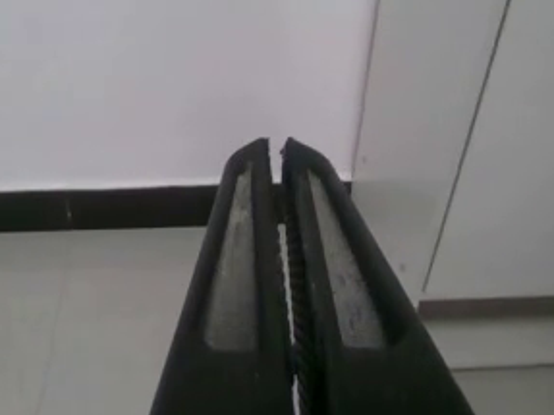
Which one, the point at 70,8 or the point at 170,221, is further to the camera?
the point at 170,221

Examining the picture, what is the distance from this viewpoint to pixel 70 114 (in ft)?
2.07

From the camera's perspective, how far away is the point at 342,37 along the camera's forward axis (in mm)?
628

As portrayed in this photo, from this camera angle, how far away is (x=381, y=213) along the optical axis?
0.64m

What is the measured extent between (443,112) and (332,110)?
21.3 cm

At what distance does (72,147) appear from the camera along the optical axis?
65.7 centimetres

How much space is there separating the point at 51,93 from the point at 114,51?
81mm

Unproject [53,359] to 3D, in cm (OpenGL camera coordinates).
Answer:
(-22.5, -15.1, -61.6)

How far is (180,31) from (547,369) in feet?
1.66

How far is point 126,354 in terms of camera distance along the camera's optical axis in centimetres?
62.7

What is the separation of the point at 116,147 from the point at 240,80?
152 mm

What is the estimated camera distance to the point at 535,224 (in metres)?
0.52

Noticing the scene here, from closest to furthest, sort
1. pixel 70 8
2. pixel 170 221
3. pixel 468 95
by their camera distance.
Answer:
1. pixel 468 95
2. pixel 70 8
3. pixel 170 221

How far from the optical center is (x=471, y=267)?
1.788 feet

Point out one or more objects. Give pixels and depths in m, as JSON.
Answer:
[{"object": "wall", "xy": [93, 2], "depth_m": 0.565}]

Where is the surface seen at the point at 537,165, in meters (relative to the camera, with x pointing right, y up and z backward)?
(0.188, 0.032, -0.478)

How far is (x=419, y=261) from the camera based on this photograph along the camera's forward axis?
537mm

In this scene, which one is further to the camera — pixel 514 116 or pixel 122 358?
pixel 122 358
